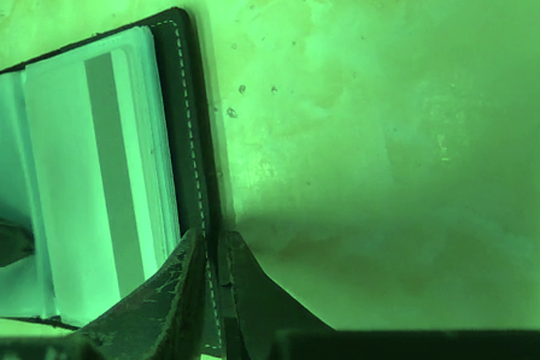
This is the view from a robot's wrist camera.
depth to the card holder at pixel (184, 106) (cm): 15
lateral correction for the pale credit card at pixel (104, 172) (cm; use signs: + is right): -4
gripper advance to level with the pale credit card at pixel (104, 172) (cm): 3
